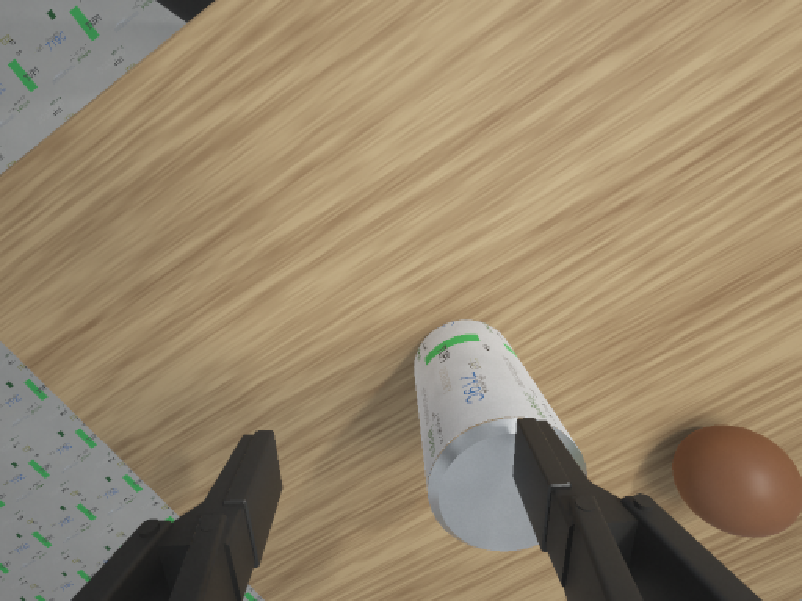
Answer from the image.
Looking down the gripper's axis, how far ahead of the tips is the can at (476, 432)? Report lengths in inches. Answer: About 0.6 in, forward only.
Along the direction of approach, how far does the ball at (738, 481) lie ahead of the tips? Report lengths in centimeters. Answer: Close to 7.2 cm.
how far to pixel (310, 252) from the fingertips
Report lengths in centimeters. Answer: 15.2 cm.
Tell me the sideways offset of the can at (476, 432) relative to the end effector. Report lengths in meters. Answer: Approximately 0.031 m to the right.
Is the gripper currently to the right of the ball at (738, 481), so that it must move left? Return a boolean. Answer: false
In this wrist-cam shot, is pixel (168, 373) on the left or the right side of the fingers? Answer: Left, as far as I can tell.
